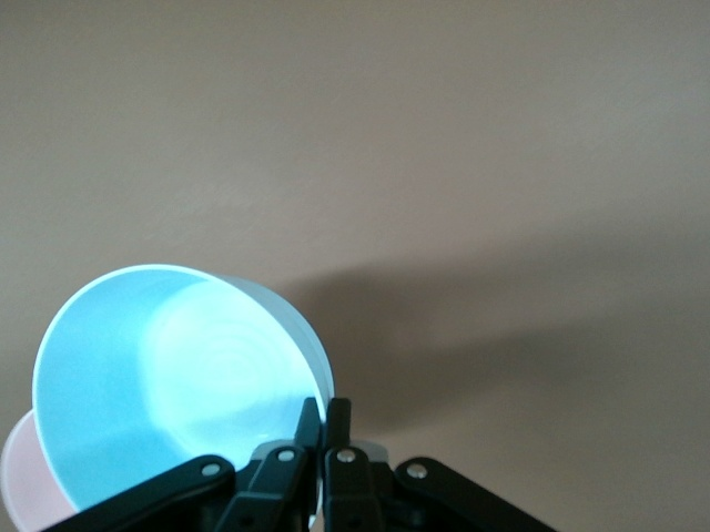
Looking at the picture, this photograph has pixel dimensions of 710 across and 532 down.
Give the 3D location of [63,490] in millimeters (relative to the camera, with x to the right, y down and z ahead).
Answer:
(-107, 81, 154)

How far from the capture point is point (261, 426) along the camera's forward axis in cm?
19.5

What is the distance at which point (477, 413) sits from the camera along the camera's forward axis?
0.301 metres

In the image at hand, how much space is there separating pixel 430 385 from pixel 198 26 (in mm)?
295

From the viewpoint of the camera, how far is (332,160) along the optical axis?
0.293 metres

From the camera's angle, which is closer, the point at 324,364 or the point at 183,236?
the point at 324,364

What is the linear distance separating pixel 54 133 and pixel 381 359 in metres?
0.281

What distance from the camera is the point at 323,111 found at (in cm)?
29.1

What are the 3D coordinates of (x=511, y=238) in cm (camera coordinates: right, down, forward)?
(10.5, -2.0, 29.1)

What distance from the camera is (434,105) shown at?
287mm

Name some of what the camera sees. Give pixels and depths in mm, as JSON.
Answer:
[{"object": "pink bowl", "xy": [20, 480], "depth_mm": 294}]

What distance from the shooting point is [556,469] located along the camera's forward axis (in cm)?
30.1

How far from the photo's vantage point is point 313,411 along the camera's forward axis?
146mm

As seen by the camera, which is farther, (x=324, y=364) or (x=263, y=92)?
(x=263, y=92)

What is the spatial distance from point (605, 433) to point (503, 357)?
0.295 feet

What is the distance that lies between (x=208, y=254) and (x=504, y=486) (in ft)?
0.876

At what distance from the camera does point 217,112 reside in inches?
11.59

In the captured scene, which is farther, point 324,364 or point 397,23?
point 397,23
